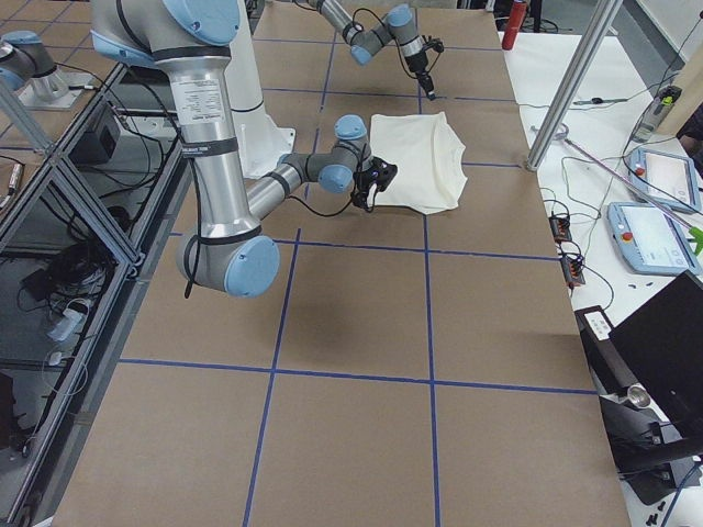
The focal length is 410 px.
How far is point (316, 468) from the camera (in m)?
0.897
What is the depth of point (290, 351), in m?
1.055
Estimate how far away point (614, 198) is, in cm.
151.1
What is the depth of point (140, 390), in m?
0.995
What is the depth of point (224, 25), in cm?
59.4
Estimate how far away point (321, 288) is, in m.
1.162
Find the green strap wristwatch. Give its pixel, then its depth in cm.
(593, 100), 186.5 cm
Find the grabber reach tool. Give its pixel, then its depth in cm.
(562, 134), 169.1 cm
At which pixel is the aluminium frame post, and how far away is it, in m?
(602, 19), 1.013 m
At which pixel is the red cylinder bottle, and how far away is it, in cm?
(516, 18), 198.9 cm
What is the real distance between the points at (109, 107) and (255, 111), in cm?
99.7
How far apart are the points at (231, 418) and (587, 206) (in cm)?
138.8
